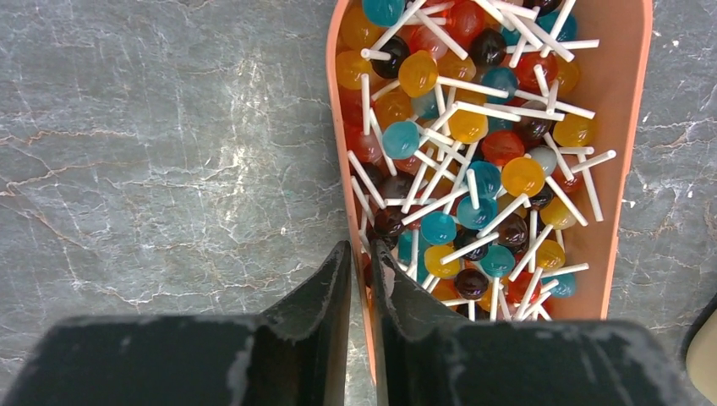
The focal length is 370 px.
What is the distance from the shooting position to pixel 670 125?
17.2 centimetres

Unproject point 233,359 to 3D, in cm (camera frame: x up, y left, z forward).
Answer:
(-1.4, 1.1, 3.2)

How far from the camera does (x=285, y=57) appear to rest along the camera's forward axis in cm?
14.4

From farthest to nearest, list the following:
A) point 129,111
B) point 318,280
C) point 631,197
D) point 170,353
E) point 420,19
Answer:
point 631,197 > point 129,111 > point 420,19 > point 318,280 > point 170,353

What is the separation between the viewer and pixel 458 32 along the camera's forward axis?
5.11 inches

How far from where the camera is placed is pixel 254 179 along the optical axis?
0.160m

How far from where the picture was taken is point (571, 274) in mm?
161

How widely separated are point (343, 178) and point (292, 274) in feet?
0.223

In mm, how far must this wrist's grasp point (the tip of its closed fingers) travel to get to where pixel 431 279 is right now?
35

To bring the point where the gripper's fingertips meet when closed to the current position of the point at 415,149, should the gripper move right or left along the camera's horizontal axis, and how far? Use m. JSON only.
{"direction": "right", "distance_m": 0.021}

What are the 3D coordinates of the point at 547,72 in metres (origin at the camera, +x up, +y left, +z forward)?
(0.048, -0.067, 0.132)

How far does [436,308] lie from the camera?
83 millimetres

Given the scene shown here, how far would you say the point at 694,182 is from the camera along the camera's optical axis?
0.604 ft

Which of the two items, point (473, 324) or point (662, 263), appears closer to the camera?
point (473, 324)

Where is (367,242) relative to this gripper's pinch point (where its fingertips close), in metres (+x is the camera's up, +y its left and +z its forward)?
(0.003, -0.003, 0.000)

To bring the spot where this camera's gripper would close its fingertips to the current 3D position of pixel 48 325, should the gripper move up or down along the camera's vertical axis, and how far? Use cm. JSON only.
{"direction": "down", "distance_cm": 4.0}

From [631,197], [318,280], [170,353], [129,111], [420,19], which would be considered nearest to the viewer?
[170,353]

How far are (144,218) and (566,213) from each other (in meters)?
0.182

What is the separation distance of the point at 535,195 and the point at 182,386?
0.144 metres

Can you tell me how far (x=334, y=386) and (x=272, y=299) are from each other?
103mm

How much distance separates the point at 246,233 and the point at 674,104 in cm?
20.7

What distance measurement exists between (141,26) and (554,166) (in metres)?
0.165

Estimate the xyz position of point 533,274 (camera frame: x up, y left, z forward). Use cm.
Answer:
(-3.1, -7.4, 15.8)

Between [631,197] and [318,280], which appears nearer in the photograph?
[318,280]

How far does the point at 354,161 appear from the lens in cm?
13.8

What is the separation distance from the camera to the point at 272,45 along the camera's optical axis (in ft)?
0.467
